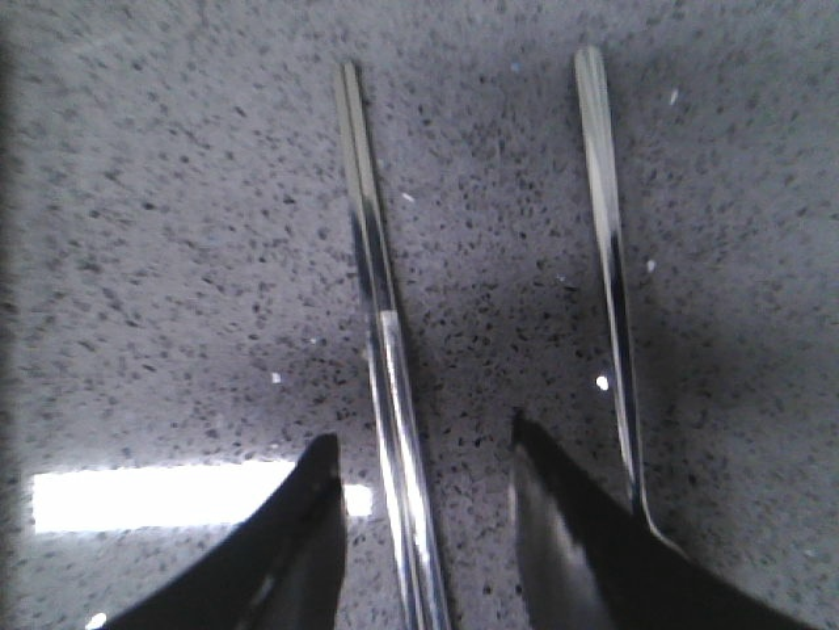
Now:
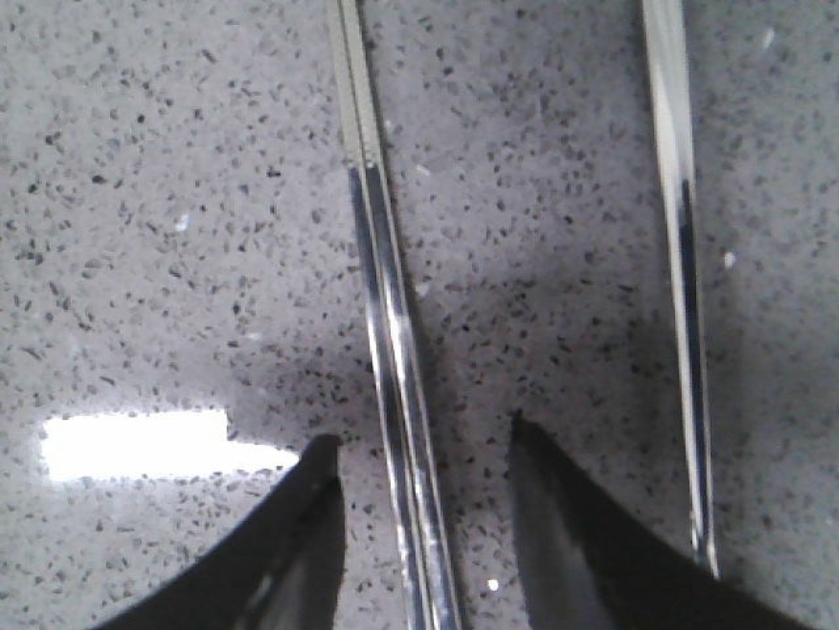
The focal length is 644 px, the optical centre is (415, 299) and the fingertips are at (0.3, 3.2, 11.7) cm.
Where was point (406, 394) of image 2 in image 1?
[394, 378]
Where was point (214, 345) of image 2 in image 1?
[237, 338]
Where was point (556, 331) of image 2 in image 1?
[515, 323]
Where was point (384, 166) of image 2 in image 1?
[377, 194]
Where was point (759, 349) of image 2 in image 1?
[679, 337]
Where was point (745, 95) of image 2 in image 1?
[657, 139]
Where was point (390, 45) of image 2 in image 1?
[381, 103]
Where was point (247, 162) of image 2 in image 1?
[268, 192]
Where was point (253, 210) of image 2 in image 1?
[272, 229]
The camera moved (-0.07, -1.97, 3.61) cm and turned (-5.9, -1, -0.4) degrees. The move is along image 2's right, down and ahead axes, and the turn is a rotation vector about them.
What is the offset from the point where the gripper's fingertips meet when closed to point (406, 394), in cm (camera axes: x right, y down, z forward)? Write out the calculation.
Match in image 1: (394, 378)
Lens distortion: small
Corrected for the turn = (394, 378) rotated by (5.9, 1, 0.4) degrees = (405, 311)
Disparity in y = 311 − 394 = -83 px
Pixels from centre = 311 − 299 = 12 px
Depth = (focal length × move down − pixels from centre × move ahead) ÷ disparity = (644 × (-1.97) − 12 × 3.61) ÷ (-83) = (-1268.68 − 43.32) ÷ (-83) = -1312 ÷ (-83) = 15.8 cm
Right of the camera = (x − centre x) × depth ÷ focal length = (406 − 415) × 15.8 ÷ 644 = -0.2 cm
Down from the camera = (y − centre y) × depth ÷ focal length = (394 − 299) × 15.8 ÷ 644 = 2.3 cm
Offset = (right, down, depth) − fingertips = (-0.2, 2.3, 15.8) − (0.3, 3.2, 11.7) = (-0.5, -0.9, 4.1) cm
Would closing now pinch that exact spot? no
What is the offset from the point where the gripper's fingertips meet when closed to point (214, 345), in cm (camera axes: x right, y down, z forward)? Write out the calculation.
Match in image 1: (237, 338)
Lens distortion: small
Corrected for the turn = (237, 338) rotated by (5.9, 1, 0.4) degrees = (249, 270)
Disparity in y = 270 − 345 = -75 px
Pixels from centre = 270 − 299 = -29 px
Depth = (focal length × move down − pixels from centre × move ahead) ÷ disparity = (644 × (-1.97) − (-29) × 3.61) ÷ (-75) = (-1268.68 − (-104.69)) ÷ (-75) = -1163.99 ÷ (-75) = 15.5 cm
Right of the camera = (x − centre x) × depth ÷ focal length = (214 − 415) × 15.5 ÷ 644 = -4.8 cm
Down from the camera = (y − centre y) × depth ÷ focal length = (345 − 299) × 15.5 ÷ 644 = 1.1 cm
Offset = (right, down, depth) − fingertips = (-4.8, 1.1, 15.5) − (0.3, 3.2, 11.7) = (-5.1, -2.1, 3.8) cm
Would closing now pinch that exact spot? no
